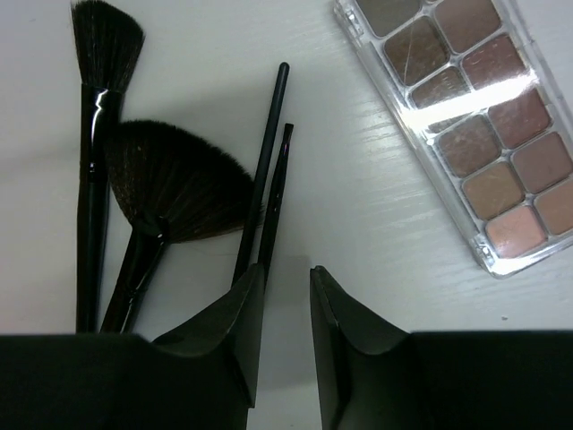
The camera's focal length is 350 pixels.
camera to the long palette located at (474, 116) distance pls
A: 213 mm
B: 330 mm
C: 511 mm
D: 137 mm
D
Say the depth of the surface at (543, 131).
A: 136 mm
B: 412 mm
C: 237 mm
A
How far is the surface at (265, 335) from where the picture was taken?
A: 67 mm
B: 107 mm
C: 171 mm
C
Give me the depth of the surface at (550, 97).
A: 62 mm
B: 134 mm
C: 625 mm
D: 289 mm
B
